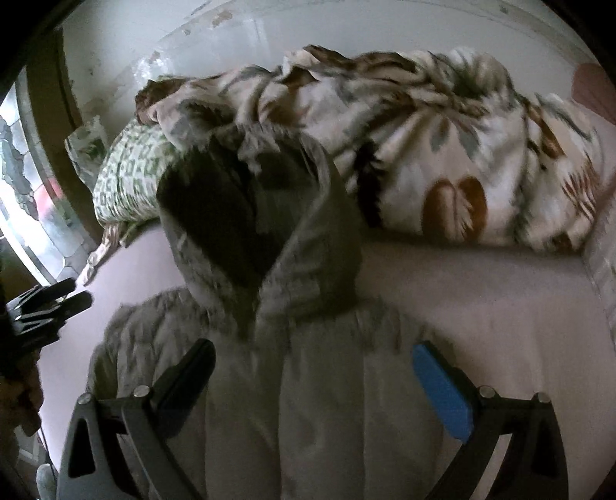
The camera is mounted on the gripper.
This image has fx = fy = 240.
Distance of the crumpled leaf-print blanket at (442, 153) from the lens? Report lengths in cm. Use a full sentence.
Looking through the camera, the crumpled leaf-print blanket at (442, 153) is about 24 centimetres away.
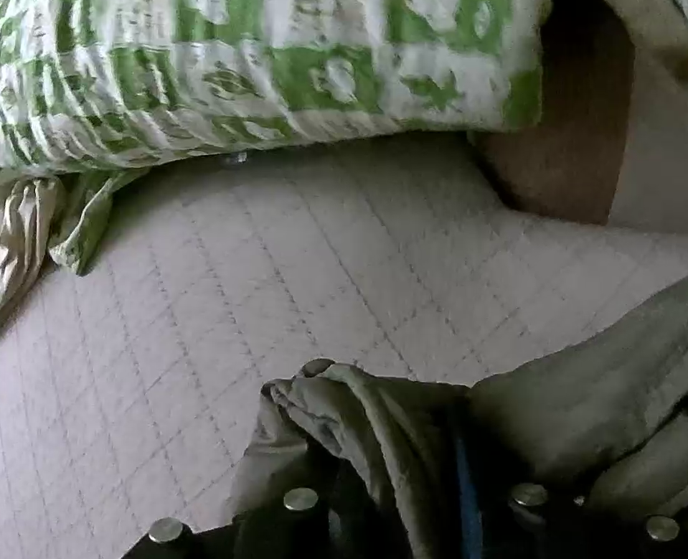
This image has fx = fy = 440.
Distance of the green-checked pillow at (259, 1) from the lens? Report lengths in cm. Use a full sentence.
Looking through the camera, the green-checked pillow at (259, 1) is about 15 centimetres away.
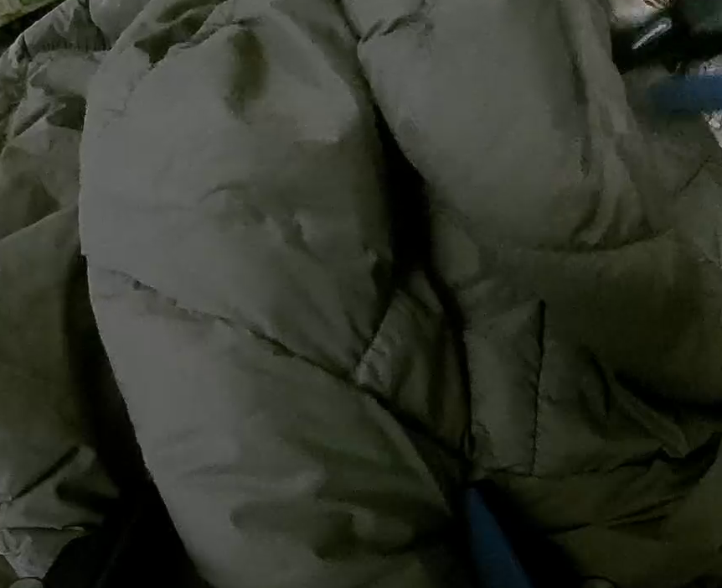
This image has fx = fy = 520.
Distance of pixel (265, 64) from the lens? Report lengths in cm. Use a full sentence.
Looking through the camera, pixel (265, 64) is about 10 centimetres away.
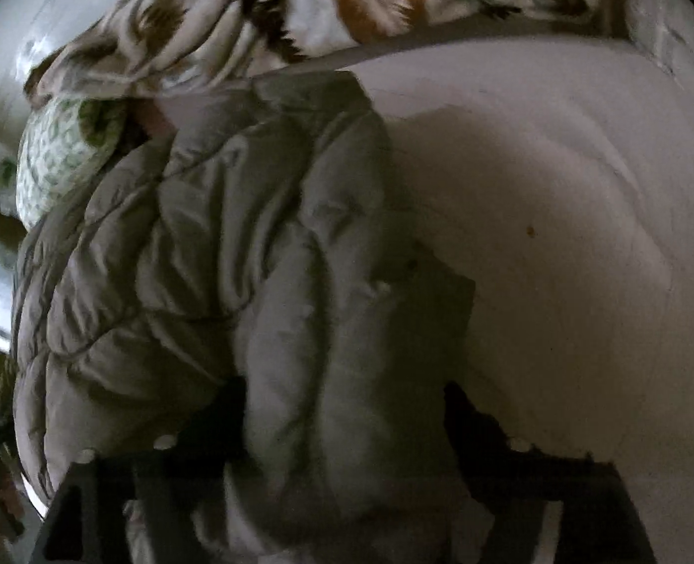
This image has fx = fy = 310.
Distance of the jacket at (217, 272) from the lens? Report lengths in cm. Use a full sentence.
Looking through the camera, the jacket at (217, 272) is about 11 centimetres away.
